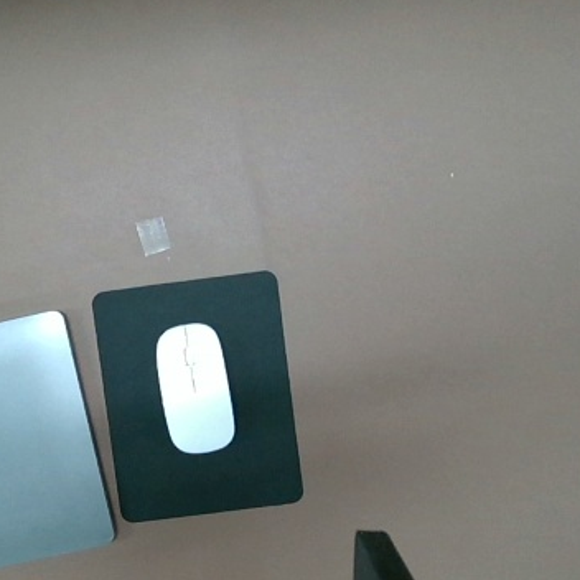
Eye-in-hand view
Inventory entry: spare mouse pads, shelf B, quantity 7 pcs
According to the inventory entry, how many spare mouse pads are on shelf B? 7 pcs
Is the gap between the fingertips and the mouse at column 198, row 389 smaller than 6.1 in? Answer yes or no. no
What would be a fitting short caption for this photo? Desk items seen from above
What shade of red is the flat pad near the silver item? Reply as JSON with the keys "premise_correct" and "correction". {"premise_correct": false, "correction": "The pad is not red; it is dark, close to black."}
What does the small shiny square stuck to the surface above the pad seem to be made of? It seems to be a piece of clear plastic tape.
